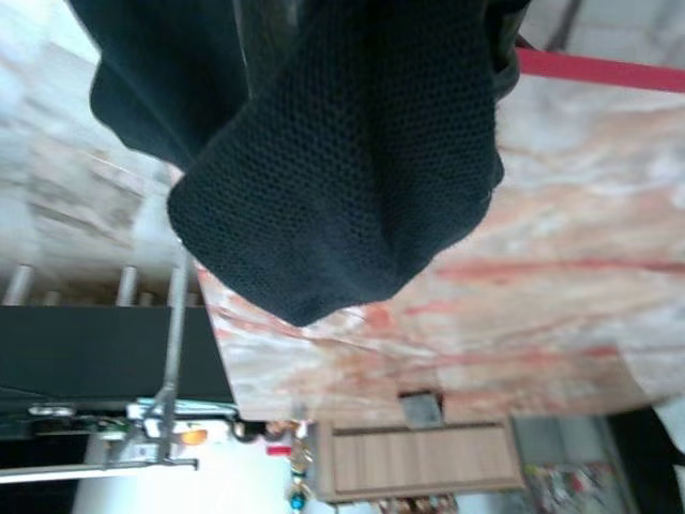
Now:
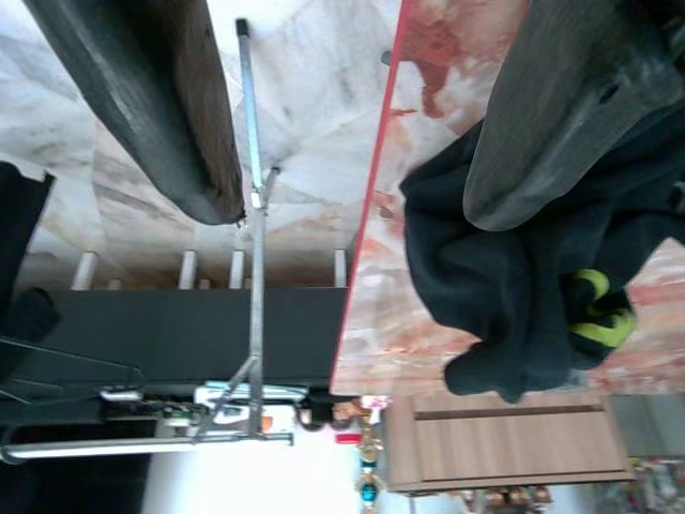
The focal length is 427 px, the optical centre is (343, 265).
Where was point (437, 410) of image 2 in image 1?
[354, 427]
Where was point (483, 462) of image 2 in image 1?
[392, 474]
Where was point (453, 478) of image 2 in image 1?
[364, 489]
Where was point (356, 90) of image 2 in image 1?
hidden
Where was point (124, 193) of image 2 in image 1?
[61, 212]
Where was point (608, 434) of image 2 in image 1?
[504, 447]
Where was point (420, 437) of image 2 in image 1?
[337, 452]
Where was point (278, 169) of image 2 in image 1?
hidden
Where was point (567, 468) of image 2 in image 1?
[466, 479]
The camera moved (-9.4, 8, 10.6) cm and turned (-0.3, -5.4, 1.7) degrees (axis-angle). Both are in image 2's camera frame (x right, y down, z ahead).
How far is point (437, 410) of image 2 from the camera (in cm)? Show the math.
In image 1: (354, 427)
Lens distortion: small
With the camera's turn undone = (354, 427) rotated by (0.3, 5.4, -1.7) degrees = (399, 425)
Shift in x = 399 - 437 = -38 px
Pixels from centre = 399 - 343 = 56 px
Depth = (focal length * move right - pixels from centre * move ahead) / shift = (427 * (-9.4) - 56 * 10.6) / (-38) = (-4013.8 - 593.6) / (-38) = -4607.4 / (-38) = 121.2 cm
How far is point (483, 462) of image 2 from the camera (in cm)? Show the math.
In image 1: (392, 474)
Lens distortion: small
With the camera's turn undone = (392, 474) rotated by (0.3, 5.4, -1.7) degrees = (439, 472)
Shift in x = 439 - 483 = -44 px
Pixels from centre = 439 - 343 = 96 px
Depth = (focal length * move right - pixels from centre * move ahead) / shift = (427 * (-9.4) - 96 * 10.6) / (-44) = (-4013.8 - 1017.6) / (-44) = -5031.4 / (-44) = 114.3 cm
